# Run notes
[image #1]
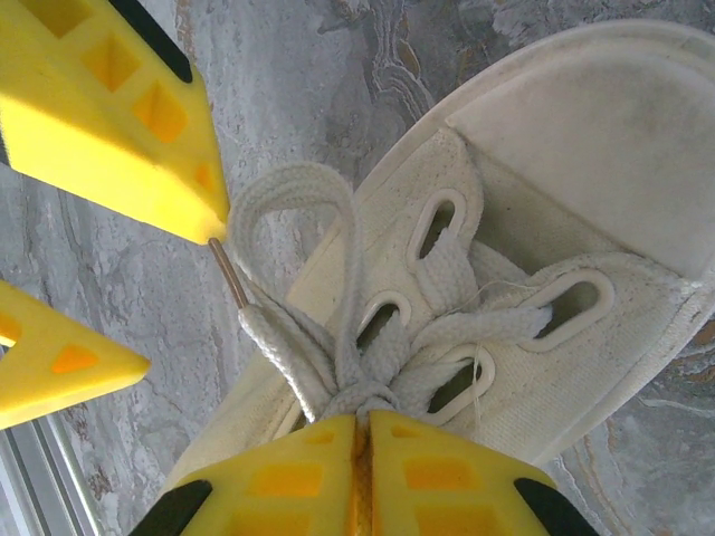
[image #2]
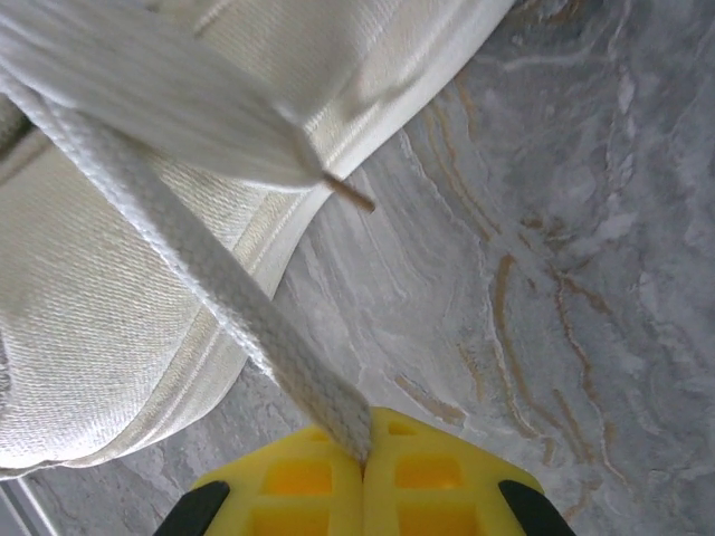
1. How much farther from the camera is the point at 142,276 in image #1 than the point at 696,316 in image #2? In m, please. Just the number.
0.119
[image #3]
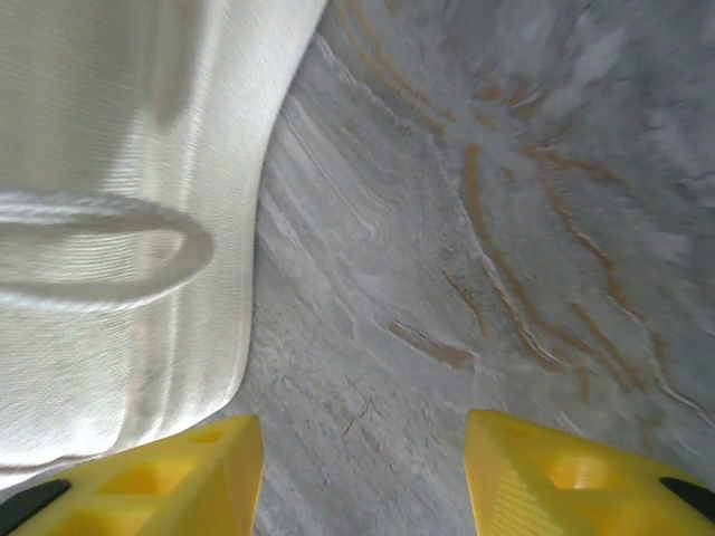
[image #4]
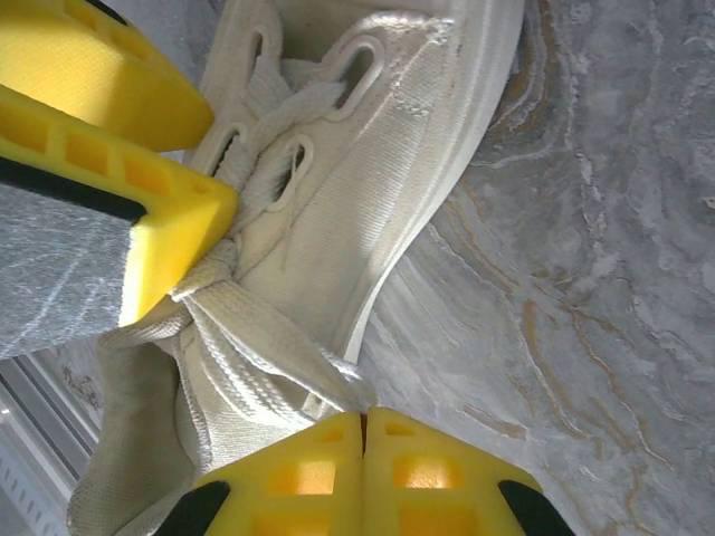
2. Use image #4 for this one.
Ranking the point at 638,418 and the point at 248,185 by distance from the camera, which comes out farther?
point at 638,418
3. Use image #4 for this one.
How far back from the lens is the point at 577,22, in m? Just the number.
0.137
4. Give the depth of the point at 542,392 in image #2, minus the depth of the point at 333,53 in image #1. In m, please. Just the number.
-0.057
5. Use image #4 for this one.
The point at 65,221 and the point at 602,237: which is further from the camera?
point at 602,237
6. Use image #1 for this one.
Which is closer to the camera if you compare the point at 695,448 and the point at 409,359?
point at 409,359
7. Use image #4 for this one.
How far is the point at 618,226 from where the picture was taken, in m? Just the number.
0.141
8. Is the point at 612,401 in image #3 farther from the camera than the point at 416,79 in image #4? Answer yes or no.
No
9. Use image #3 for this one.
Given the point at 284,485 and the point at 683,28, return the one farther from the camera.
point at 284,485
